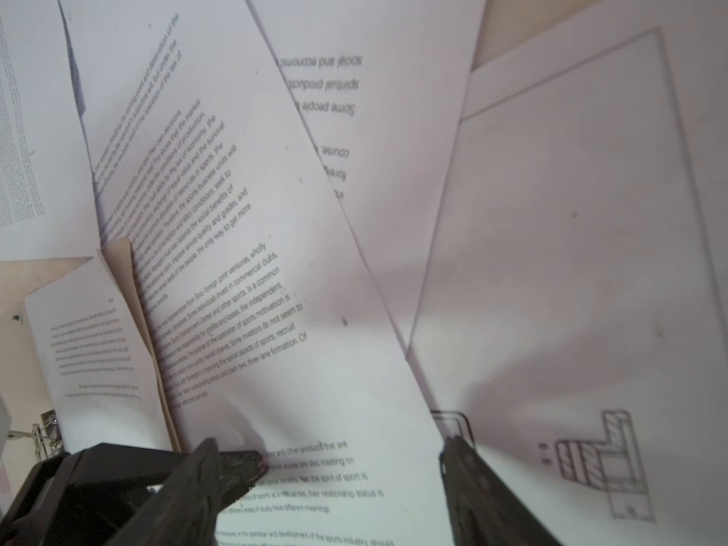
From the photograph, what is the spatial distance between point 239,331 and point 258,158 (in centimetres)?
7.5

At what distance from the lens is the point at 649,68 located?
74 millimetres

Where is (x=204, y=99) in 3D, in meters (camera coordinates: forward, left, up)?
(0.132, 0.069, 0.070)

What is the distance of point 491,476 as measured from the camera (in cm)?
8.0

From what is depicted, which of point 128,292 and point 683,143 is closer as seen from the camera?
point 683,143

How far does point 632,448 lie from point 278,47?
0.154m

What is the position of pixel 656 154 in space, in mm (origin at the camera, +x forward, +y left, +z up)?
(76, -63, 24)

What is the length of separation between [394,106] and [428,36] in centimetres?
1.8

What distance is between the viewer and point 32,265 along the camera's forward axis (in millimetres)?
266

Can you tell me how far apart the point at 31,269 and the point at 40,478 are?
0.231m

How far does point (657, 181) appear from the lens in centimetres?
7.7

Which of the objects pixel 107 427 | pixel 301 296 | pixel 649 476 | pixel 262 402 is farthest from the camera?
pixel 107 427

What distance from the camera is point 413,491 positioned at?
119 millimetres

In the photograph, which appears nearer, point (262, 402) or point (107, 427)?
point (262, 402)

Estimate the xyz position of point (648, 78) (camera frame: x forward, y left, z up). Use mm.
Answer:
(74, -60, 39)

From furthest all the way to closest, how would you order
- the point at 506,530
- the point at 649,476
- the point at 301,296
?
the point at 301,296 → the point at 649,476 → the point at 506,530

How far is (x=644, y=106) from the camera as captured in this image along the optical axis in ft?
0.247

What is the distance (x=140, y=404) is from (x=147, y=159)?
0.153 m

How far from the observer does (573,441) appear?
3.66 inches

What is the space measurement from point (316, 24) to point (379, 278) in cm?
8.1

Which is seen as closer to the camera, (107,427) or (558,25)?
(558,25)

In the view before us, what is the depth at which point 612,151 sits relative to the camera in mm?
79

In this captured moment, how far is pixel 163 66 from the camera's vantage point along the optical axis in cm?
13.9
